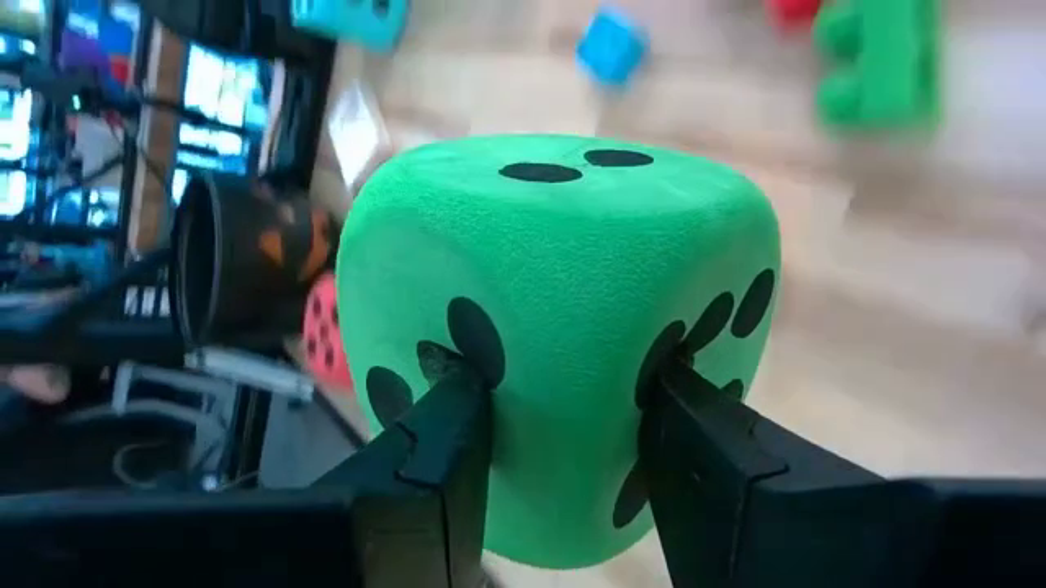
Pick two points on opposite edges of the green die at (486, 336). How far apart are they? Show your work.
Actual size ≈ 10.4 cm
Endpoints: (340, 311), (749, 383)
Size in the image = √((749 − 340)² + (383 − 311)²) = 415 px
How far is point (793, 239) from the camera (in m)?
0.252
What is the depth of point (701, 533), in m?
0.073
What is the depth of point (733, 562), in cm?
6.5
